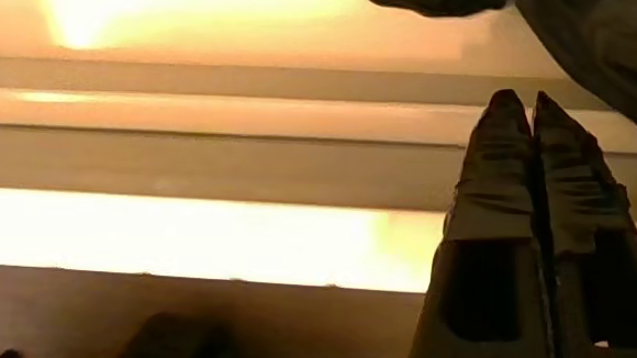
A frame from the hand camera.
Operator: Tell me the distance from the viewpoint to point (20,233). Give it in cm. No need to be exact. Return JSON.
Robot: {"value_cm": 18}
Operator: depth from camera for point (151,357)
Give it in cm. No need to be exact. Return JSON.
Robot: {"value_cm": 58}
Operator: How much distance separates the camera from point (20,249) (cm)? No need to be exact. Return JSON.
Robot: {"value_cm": 18}
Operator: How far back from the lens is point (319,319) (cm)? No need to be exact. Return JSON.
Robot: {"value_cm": 60}
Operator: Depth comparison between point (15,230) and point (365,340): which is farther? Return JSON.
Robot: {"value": "point (365,340)"}
